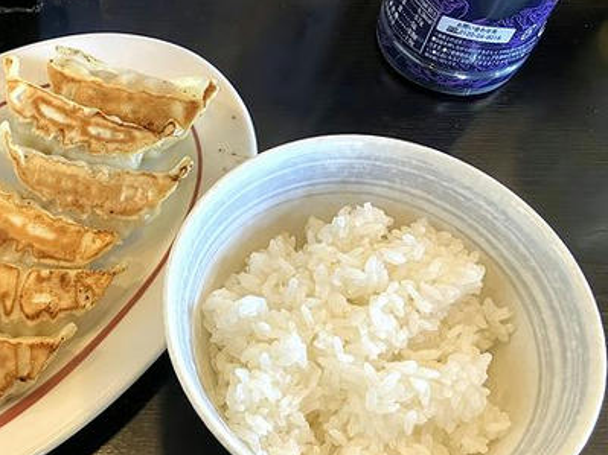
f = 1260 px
Prompt: What depth does the camera see the steamed white rice at in centimetres?
Response: 41.2 cm.

